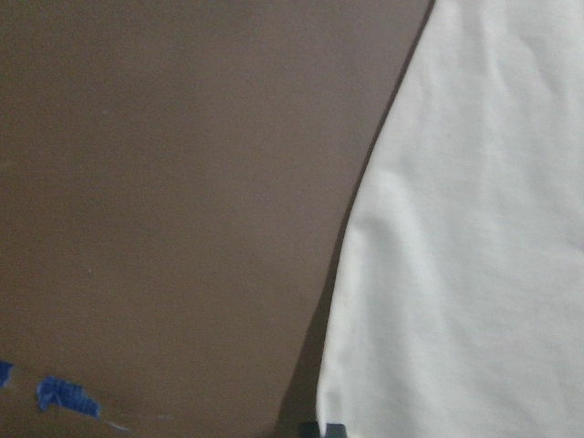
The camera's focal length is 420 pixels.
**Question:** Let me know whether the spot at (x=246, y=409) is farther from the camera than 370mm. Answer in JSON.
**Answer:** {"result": false}

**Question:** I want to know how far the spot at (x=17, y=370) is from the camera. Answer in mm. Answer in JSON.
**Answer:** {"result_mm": 164}

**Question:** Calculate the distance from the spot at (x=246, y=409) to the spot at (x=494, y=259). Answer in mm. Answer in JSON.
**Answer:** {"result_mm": 112}

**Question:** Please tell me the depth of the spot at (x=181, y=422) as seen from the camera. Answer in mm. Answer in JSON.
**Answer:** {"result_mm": 165}

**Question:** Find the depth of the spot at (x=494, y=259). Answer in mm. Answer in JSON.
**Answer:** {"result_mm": 164}

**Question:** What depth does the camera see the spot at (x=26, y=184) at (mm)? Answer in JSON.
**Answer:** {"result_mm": 162}

